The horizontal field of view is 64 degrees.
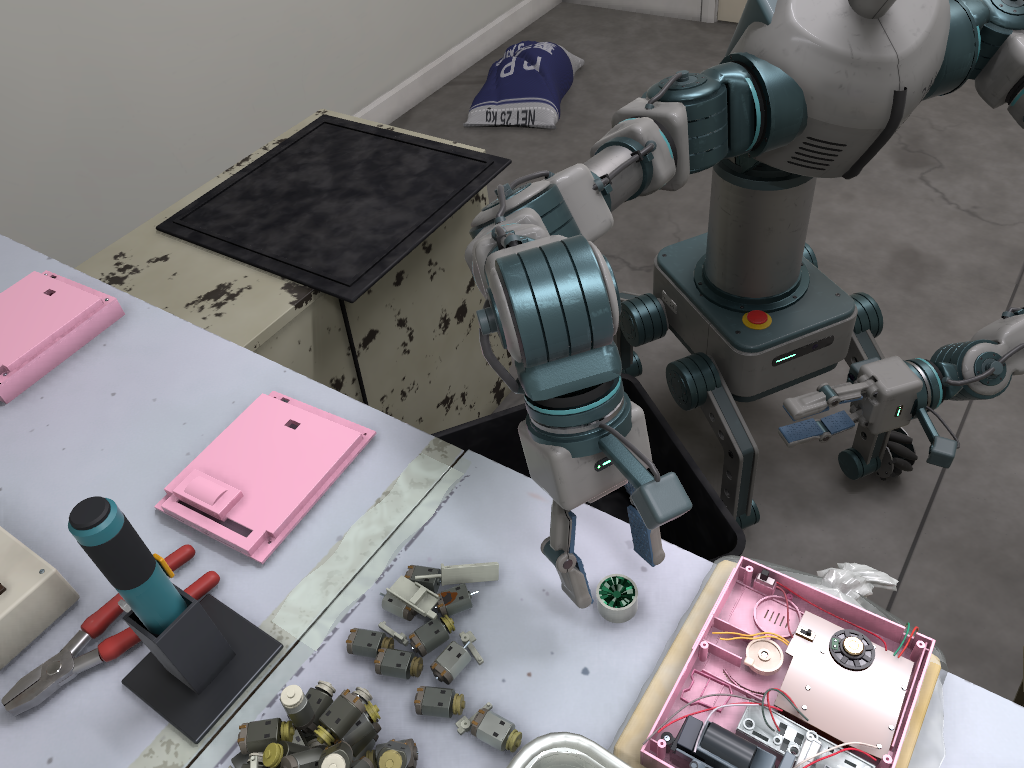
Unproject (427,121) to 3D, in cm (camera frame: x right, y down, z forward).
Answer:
(-29.3, -91.1, 285.5)

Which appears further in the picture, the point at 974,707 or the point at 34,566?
the point at 34,566

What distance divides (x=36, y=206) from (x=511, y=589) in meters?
1.836

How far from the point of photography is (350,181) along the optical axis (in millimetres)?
1422

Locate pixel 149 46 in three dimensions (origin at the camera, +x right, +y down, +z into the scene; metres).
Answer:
(-0.913, -0.850, 2.072)

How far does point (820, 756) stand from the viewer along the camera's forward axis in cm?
50.8

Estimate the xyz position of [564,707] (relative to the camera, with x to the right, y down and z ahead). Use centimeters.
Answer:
(3.8, 23.1, 58.8)

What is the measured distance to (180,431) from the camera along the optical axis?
0.827 m

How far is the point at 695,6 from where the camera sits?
3.181 meters

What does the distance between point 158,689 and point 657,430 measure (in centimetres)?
93.0

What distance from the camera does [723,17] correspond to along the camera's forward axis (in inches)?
124.52

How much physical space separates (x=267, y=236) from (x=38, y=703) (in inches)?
33.44

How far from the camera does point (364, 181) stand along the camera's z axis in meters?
1.417

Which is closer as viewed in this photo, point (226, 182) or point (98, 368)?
point (98, 368)

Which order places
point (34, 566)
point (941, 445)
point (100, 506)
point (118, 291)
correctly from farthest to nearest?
point (118, 291), point (941, 445), point (34, 566), point (100, 506)

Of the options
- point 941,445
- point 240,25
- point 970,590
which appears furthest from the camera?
point 240,25

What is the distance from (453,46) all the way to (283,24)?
2.678 ft

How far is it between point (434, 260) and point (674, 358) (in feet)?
2.276

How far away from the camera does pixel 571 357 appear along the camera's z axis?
50.1 centimetres

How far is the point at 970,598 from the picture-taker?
141.0cm

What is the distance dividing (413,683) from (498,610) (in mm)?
85

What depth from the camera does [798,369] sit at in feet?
4.614

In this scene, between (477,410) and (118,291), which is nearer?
(118,291)
